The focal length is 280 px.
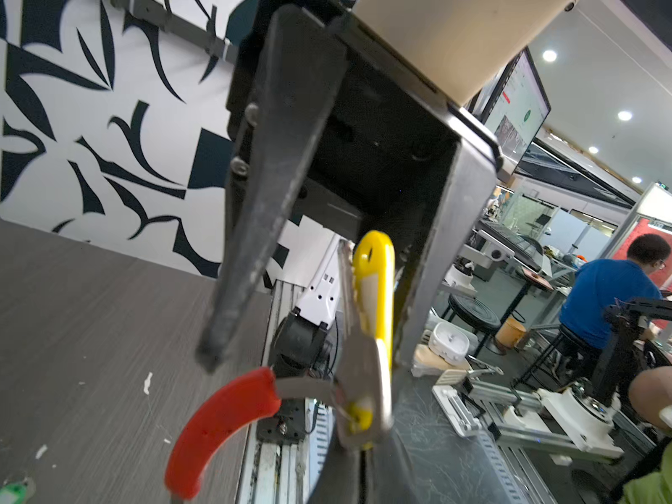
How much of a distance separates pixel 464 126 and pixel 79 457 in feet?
1.580

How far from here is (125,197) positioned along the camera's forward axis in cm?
67.5

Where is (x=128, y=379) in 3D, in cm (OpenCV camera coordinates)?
(-29.0, 16.8, 43.3)

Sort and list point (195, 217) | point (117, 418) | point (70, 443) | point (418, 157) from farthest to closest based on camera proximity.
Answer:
point (195, 217) → point (117, 418) → point (70, 443) → point (418, 157)

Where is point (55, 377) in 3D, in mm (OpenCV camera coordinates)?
(-359, 150, 405)

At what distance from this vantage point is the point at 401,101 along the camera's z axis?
3.33 inches

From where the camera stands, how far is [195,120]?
24.46 inches

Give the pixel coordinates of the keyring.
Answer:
(226, 427)

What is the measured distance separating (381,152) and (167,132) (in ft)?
2.216

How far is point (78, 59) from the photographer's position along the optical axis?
0.567m

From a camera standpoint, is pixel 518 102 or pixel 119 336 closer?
pixel 119 336

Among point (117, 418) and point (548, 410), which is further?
point (548, 410)

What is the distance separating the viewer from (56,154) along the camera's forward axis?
0.629 metres

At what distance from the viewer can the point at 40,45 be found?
555 mm

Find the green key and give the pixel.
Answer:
(12,490)

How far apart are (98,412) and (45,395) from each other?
0.062 metres

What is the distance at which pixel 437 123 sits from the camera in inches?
3.41

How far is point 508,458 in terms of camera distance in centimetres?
55.7

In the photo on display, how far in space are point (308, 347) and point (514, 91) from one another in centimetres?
59.9

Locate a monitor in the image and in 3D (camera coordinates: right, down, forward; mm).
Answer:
[518,104], at (394, -297, 561)
